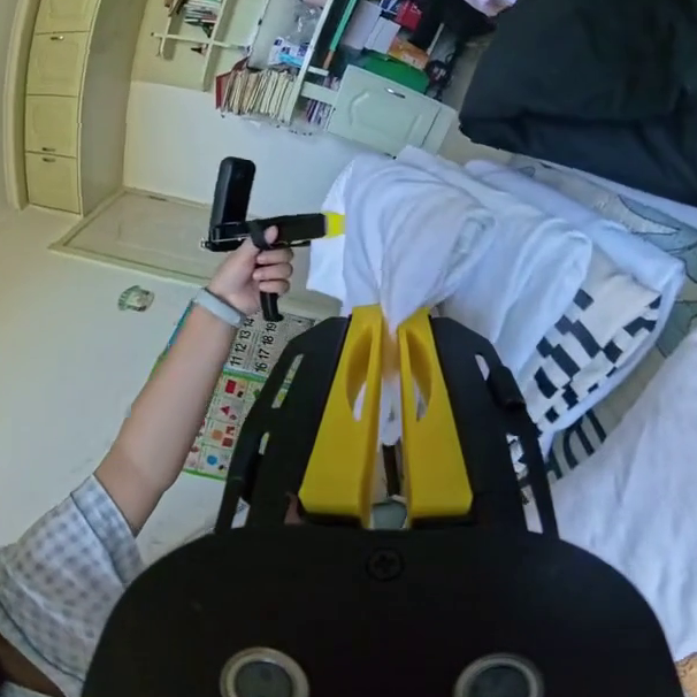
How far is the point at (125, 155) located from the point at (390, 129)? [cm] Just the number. 190.6
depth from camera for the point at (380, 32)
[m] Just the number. 1.113
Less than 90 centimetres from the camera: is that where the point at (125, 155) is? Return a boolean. False
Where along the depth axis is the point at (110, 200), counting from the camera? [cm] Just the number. 186.3
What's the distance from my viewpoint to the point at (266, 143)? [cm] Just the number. 168.5
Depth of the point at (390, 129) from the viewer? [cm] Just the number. 132.8
